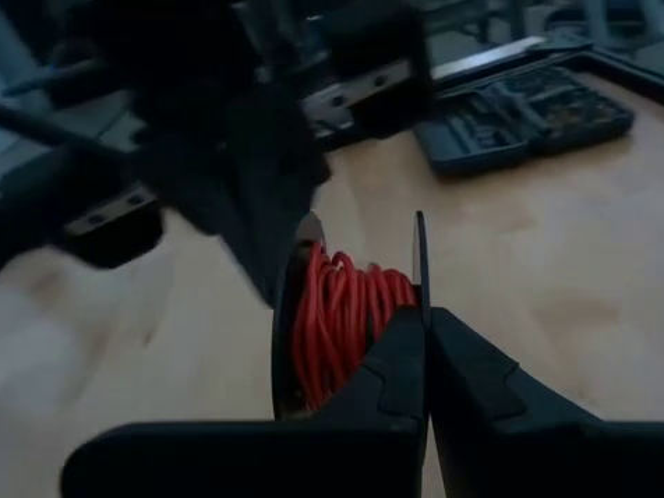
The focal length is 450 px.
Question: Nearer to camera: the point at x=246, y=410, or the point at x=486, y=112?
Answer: The point at x=246, y=410

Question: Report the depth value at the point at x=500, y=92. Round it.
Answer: 46 centimetres

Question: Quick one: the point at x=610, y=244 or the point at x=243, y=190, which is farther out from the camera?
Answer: The point at x=610, y=244

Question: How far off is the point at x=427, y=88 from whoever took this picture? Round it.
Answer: 20 centimetres

